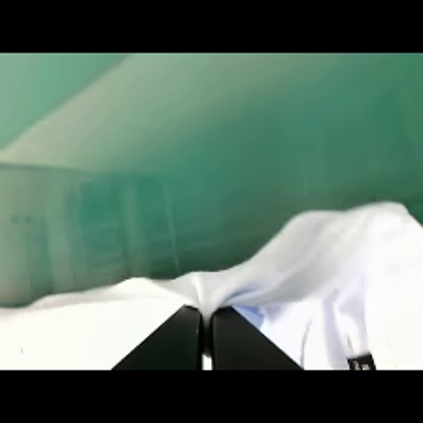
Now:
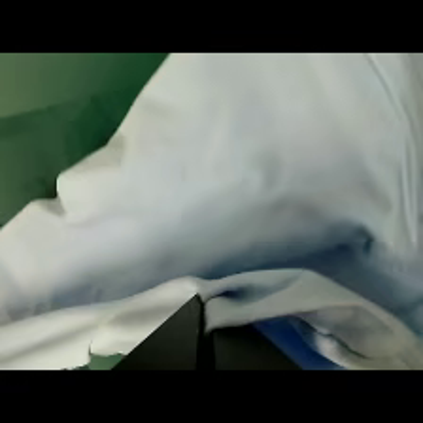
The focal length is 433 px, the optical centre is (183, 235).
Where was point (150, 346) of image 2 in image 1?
on the gripper
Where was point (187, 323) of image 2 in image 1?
on the gripper
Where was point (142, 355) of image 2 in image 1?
on the gripper
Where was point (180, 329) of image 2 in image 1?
on the gripper
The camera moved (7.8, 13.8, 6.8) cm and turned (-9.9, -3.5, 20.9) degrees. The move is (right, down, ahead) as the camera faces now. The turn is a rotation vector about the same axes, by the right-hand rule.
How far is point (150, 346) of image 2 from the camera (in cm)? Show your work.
In image 1: it moves with the camera, so can't triangulate
Estimated depth ~ 11.9 cm
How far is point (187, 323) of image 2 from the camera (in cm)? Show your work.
In image 1: it moves with the camera, so can't triangulate
Estimated depth ~ 13.4 cm
